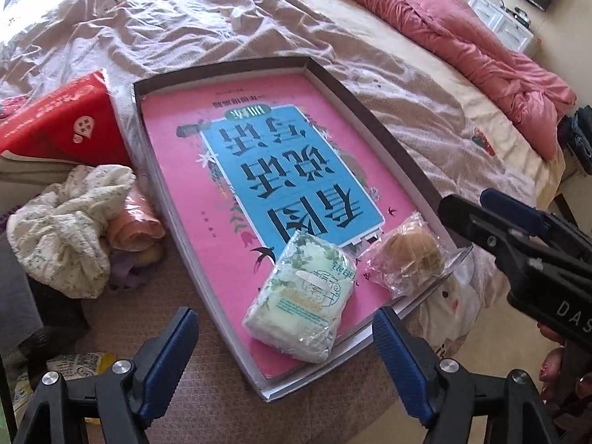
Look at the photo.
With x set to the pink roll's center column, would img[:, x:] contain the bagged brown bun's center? Yes.
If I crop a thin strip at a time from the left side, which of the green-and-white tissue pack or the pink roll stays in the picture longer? The green-and-white tissue pack.
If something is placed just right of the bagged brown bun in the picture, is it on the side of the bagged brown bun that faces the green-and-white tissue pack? No.
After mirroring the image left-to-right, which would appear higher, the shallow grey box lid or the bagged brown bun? The shallow grey box lid.
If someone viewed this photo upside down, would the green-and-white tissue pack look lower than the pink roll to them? No.
